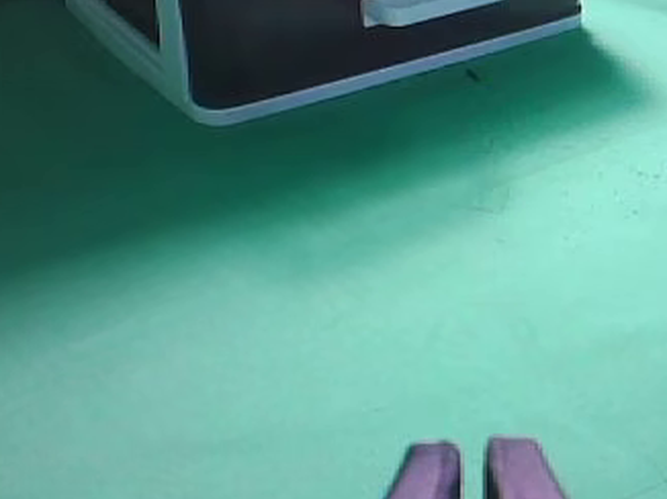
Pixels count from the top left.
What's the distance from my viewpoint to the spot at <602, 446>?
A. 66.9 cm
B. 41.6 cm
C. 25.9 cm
B. 41.6 cm

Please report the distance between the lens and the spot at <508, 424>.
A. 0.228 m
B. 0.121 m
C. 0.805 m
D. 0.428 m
D. 0.428 m

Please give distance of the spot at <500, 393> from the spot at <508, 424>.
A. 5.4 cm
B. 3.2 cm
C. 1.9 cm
C. 1.9 cm

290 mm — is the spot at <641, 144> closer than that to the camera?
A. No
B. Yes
A. No

